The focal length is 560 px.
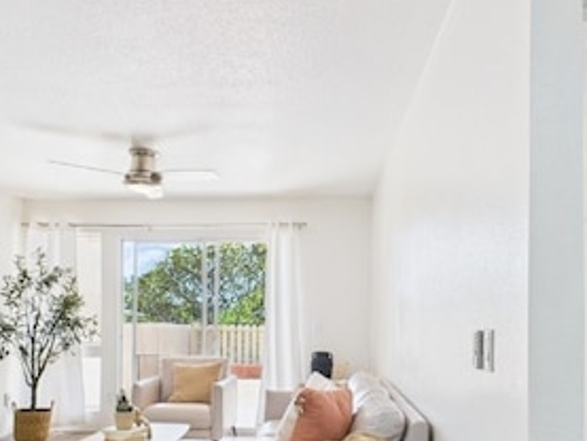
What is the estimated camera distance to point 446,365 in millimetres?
2185

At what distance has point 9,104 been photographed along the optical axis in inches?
129

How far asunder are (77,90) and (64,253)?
3.14 metres

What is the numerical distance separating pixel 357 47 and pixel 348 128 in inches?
42.9

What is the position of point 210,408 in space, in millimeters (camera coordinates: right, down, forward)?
(-716, 1638, 4617)

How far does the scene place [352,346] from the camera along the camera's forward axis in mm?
5539

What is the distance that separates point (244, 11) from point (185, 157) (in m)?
2.08

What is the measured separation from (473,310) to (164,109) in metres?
2.18

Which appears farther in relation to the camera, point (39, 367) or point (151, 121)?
point (39, 367)

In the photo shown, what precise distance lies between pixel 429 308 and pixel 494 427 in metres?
1.05

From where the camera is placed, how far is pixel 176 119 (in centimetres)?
346

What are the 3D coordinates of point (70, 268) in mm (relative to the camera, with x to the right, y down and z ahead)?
(-2286, 527, 5697)

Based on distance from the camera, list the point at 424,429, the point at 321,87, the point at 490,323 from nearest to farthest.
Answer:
the point at 490,323 → the point at 424,429 → the point at 321,87

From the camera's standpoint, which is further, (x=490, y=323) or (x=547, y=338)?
(x=490, y=323)

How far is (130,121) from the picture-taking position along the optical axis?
3506 millimetres

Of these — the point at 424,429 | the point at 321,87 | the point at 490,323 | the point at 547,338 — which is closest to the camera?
the point at 547,338

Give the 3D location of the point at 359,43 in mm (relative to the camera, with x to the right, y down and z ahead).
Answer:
(282, -736, 2572)

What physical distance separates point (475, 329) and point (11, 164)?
404 centimetres

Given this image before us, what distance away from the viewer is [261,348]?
569 cm

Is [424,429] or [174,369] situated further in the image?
[174,369]

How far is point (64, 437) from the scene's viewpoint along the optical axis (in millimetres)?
5220

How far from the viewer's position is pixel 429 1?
2251mm

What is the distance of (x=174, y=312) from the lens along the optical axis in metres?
5.81
